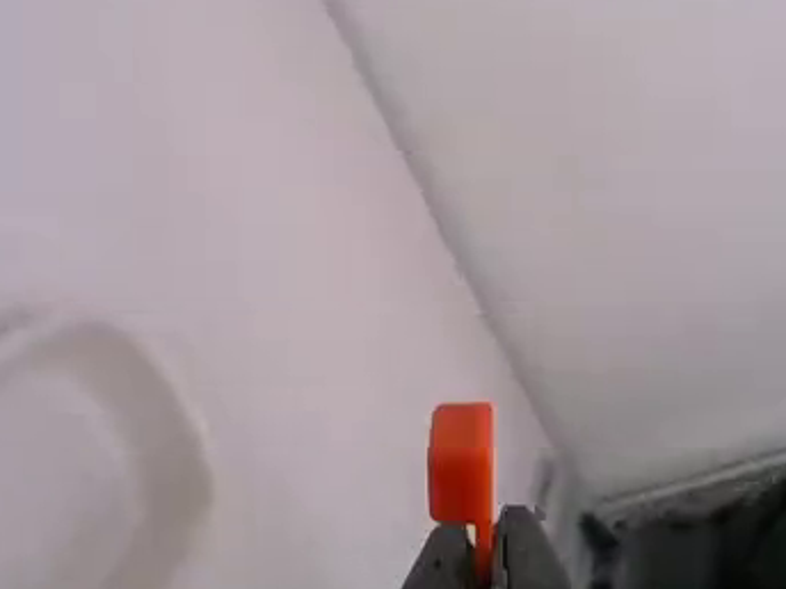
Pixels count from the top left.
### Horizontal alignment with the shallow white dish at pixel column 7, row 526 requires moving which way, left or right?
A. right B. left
B

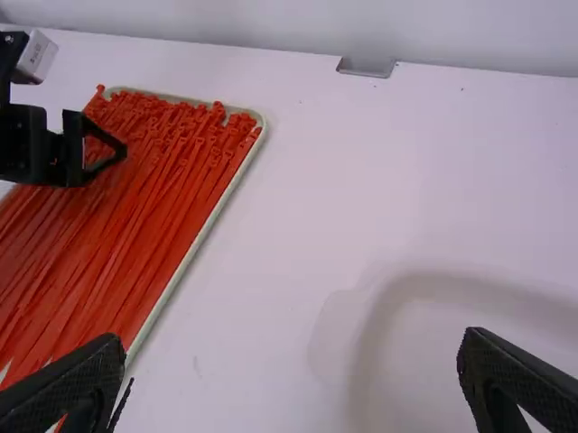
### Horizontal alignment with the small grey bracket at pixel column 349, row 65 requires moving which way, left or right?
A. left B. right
B

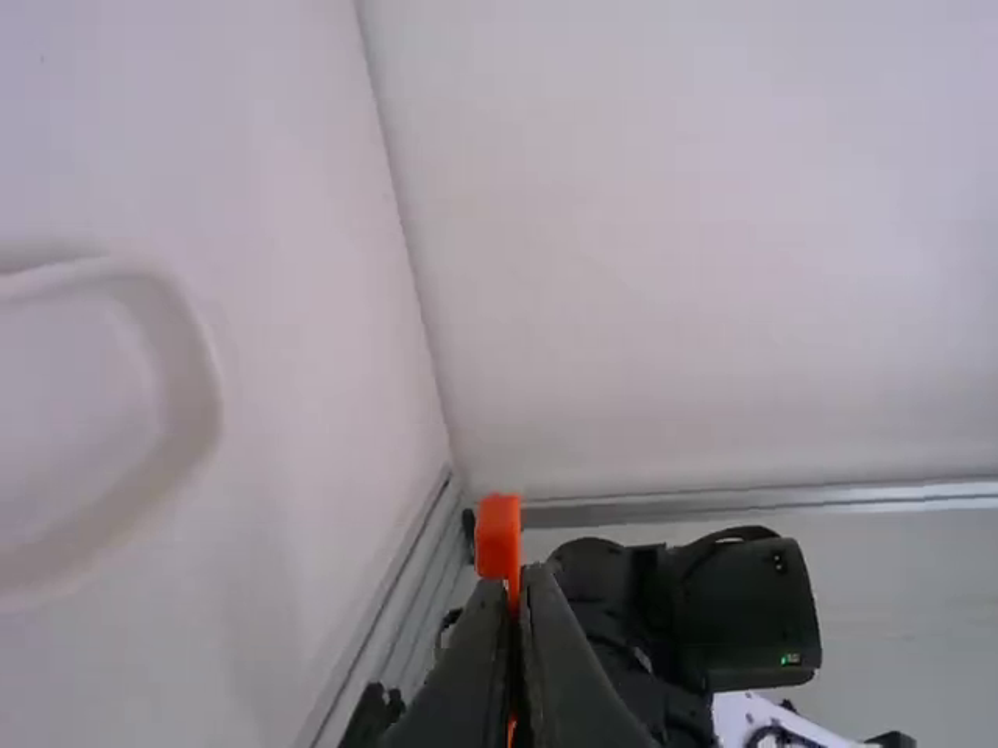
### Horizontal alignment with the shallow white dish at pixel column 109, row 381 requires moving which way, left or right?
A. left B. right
A

